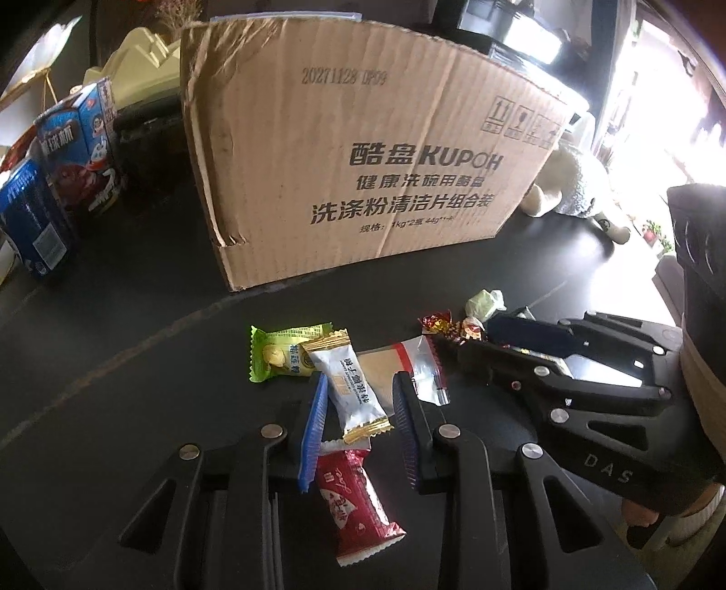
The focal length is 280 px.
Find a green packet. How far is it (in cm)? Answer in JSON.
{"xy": [276, 353], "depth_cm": 13.6}
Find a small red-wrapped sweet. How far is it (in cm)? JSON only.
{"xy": [366, 531], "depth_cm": 9.4}
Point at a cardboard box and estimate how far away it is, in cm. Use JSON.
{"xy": [341, 142], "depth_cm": 10.2}
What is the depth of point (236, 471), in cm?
5.8
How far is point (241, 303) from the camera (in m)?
0.163
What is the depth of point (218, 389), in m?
0.133
